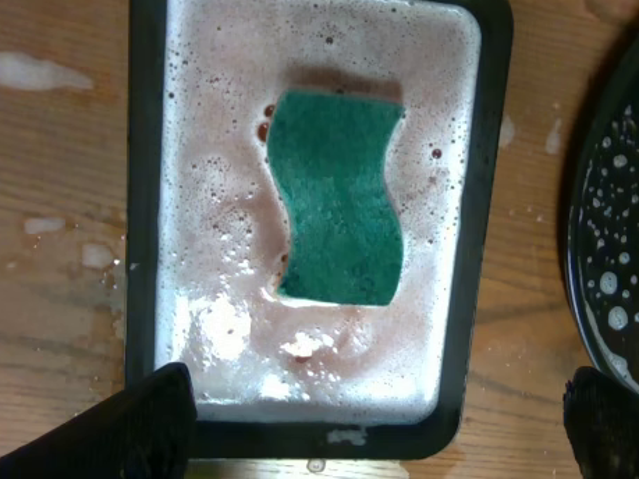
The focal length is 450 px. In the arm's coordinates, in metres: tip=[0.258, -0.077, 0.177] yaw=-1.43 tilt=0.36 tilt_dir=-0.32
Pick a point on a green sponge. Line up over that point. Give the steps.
Green sponge: at (332, 128)
Going straight down, the gripper lands at: (332, 252)
Error right in the picture ≈ -0.001 m
Error up in the picture ≈ 0.066 m
Picture right, in the arm's axes = (cos(yaw), sin(yaw)) = (cos(-1.43), sin(-1.43)) = (0.140, -0.990)
Picture up, in the arm's axes = (-sin(yaw), cos(yaw)) = (0.990, 0.140)
Move = error right * picture right + error up * picture up = -0.001 * (0.140, -0.990) + 0.066 * (0.990, 0.140) = (0.065, 0.010) m
Goal = tip + move = (0.258, -0.077) + (0.065, 0.010) = (0.323, -0.067) m
Distance to move = sqrt(0.065^2 + 0.010^2) = 0.066 m
Lined up before the move (within 0.02 m)? 0.066 >= 0.02, so no
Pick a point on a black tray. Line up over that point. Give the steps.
Black tray: at (224, 439)
Going straight down, the gripper lands at: (332, 252)
Error right in the picture ≈ -0.063 m
Error up in the picture ≈ -0.113 m
Picture right, in the arm's axes = (cos(yaw), sin(yaw)) = (cos(-1.43), sin(-1.43)) = (0.140, -0.990)
Picture up, in the arm's axes = (-sin(yaw), cos(yaw)) = (0.990, 0.140)
Move = error right * picture right + error up * picture up = -0.063 * (0.140, -0.990) + (-0.113) * (0.990, 0.140) = (-0.121, 0.047) m
Goal = tip + move = (0.258, -0.077) + (-0.121, 0.047) = (0.137, -0.030) m
Distance to move = sqrt((-0.121)^2 + 0.047^2) = 0.130 m
Lined up before the move (within 0.02 m)? 0.130 >= 0.02, so no
